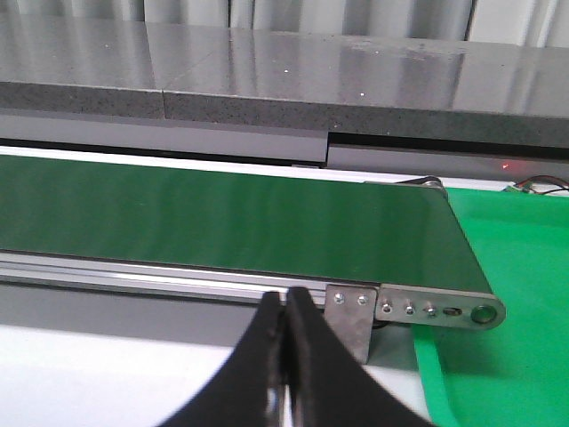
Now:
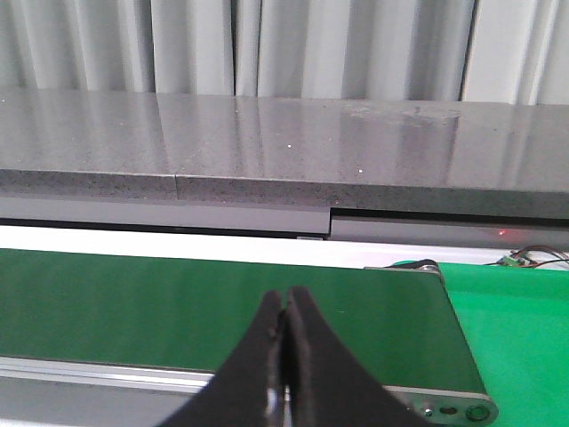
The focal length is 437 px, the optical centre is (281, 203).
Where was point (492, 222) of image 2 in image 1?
[496, 152]
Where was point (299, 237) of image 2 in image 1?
[293, 165]
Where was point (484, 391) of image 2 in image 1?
[491, 292]
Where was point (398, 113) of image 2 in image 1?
[402, 48]
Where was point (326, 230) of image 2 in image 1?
[323, 159]
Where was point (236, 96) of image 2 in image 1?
[230, 28]
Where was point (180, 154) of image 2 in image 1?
[169, 73]
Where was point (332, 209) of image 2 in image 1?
[330, 134]
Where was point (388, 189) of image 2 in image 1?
[391, 111]
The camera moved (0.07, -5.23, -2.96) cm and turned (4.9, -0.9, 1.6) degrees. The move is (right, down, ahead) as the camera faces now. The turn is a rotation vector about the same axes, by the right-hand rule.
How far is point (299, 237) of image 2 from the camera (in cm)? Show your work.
Match in image 1: (293, 165)
Lens distortion: small
With the camera's turn undone = (293, 165) rotated by (-4.9, 0.9, -1.6) degrees = (299, 202)
Disparity in y = 202 - 237 = -35 px
Pixels from centre = 202 - 203 = -1 px
Depth = (focal length * move down - pixels from centre * move ahead) / disparity = (437 * (-5.23) - (-1) * (-2.96)) / (-35) = (-2285.51 - 2.96) / (-35) = -2288.47 / (-35) = 65.4 cm
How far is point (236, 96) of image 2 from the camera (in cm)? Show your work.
Match in image 1: (230, 28)
Lens distortion: small
With the camera's turn undone = (230, 28) rotated by (-4.9, 0.9, -1.6) degrees = (234, 72)
Disparity in y = 72 - 96 = -24 px
Pixels from centre = 72 - 203 = -131 px
Depth = (focal length * move down - pixels from centre * move ahead) / disparity = (437 * (-5.23) - (-131) * (-2.96)) / (-24) = (-2285.51 - 387.76) / (-24) = -2673.27 / (-24) = 111.4 cm
